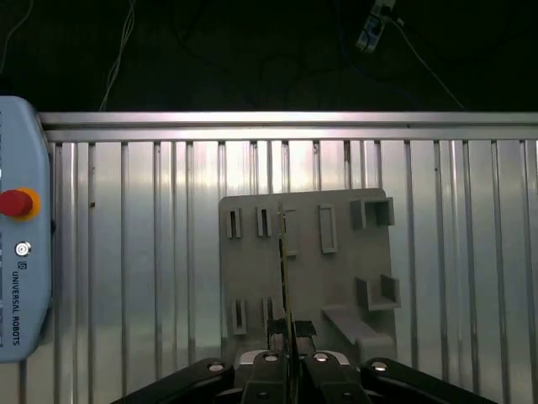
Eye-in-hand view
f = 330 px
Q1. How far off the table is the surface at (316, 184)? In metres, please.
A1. 0.000

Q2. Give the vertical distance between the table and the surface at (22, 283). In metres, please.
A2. 0.035

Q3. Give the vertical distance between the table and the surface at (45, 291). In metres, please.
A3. 0.032

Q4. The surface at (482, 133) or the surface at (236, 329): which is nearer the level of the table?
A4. surface at (482, 133)

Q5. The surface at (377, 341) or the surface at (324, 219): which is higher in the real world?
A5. surface at (377, 341)

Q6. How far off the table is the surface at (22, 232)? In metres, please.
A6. 0.036

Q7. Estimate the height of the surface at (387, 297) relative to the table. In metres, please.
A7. 0.027

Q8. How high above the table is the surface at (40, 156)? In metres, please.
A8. 0.032

